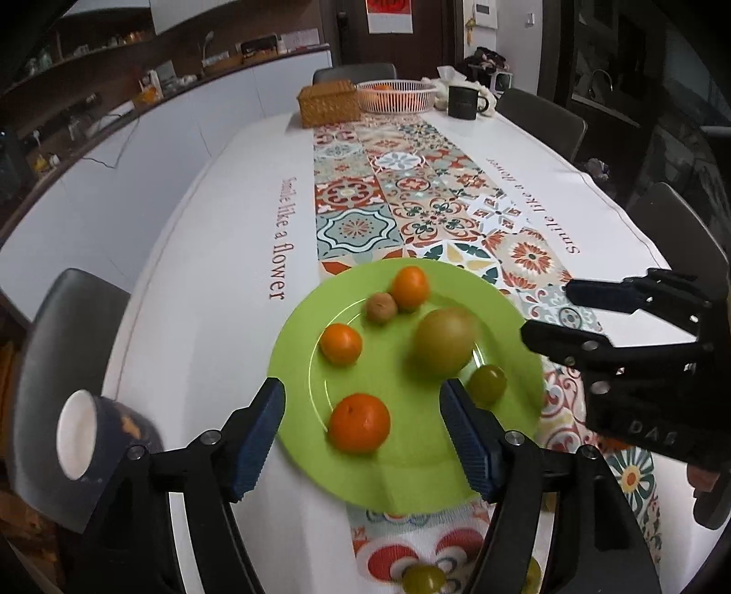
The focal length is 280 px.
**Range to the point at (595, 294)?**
12.9 cm.

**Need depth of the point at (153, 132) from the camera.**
82.3 cm.

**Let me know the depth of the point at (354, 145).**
50.9 cm.

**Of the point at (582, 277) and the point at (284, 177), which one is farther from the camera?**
The point at (284, 177).

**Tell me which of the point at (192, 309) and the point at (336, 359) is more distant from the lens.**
The point at (192, 309).

